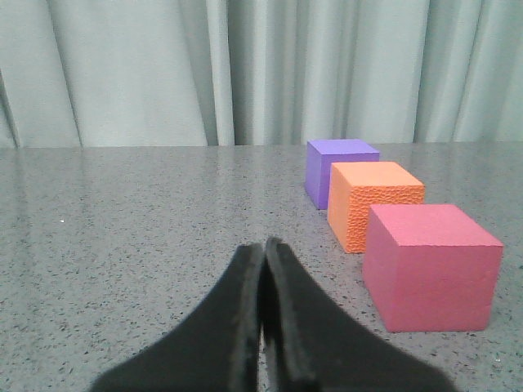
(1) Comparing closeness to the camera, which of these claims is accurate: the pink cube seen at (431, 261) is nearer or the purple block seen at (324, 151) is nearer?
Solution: The pink cube is nearer.
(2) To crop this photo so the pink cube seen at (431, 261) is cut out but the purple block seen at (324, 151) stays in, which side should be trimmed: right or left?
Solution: Right.
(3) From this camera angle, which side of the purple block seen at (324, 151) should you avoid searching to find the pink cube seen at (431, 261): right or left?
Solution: Left.
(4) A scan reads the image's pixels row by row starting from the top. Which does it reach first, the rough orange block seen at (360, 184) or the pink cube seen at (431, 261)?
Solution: The rough orange block.
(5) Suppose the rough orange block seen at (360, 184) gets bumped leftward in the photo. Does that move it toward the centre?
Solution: Yes.
